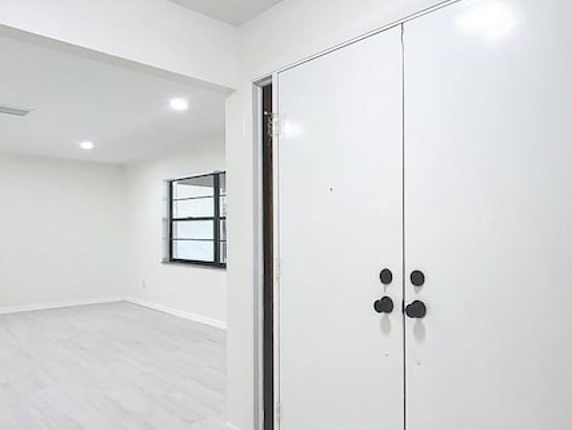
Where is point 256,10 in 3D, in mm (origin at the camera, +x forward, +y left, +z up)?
(2353, 149, 1135)

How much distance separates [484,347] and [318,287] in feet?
2.72

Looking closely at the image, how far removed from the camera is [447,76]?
1.47m

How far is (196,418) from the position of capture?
9.41 ft

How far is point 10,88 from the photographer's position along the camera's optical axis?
12.2 feet

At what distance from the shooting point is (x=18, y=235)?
7.01 m

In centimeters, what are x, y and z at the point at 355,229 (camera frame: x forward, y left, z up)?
(181, -31, -6)

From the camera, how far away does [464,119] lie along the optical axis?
141cm

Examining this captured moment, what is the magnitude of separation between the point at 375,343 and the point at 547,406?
0.68 meters

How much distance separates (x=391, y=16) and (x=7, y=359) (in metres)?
4.76

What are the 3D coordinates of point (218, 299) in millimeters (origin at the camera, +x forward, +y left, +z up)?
(5600, 860, -1117)

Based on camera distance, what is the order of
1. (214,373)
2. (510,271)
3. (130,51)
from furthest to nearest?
(214,373) → (130,51) → (510,271)

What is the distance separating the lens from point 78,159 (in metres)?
7.42

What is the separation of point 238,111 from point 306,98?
0.61 metres

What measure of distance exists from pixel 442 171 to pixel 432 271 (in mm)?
378

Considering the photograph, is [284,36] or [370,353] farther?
[284,36]

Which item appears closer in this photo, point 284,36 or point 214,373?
point 284,36

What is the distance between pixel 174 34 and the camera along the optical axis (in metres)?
2.32

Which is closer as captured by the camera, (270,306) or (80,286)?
(270,306)

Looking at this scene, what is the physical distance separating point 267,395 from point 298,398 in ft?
1.16

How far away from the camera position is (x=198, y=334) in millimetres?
5253

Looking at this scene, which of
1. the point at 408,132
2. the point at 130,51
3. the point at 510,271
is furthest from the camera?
the point at 130,51

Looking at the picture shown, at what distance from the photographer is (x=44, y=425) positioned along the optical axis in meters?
2.90
